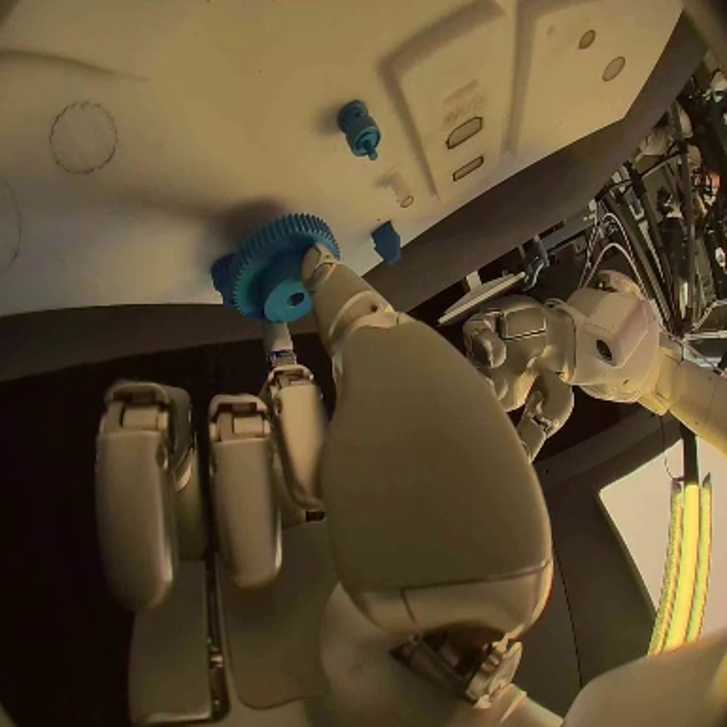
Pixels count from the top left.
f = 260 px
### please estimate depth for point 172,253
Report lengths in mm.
106 mm

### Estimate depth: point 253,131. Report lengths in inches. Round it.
3 in

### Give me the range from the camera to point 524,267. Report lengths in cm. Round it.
132 cm

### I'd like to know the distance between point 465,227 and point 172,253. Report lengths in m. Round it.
0.30 m

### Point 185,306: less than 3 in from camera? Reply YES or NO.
NO

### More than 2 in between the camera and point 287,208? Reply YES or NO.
YES

